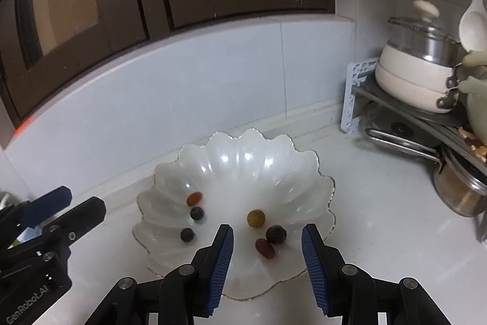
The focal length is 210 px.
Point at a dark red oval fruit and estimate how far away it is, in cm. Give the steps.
Pixel: (265, 248)
Opposite edges: (256, 239), (274, 257)
Apparent size = √((274 - 256)² + (257 - 239)²) = 25 px
Actual size ≈ 3.3 cm
Depth = focal length · actual size / apparent size = 210 · 3.3 / 25 = 27.7 cm
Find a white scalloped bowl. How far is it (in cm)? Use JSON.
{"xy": [237, 156], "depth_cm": 37.8}
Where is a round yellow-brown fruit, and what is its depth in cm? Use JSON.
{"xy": [256, 218], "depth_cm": 29.4}
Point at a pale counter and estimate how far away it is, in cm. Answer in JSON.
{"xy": [385, 211], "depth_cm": 30.8}
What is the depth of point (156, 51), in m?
0.245
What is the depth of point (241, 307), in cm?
23.0
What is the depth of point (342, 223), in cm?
30.4
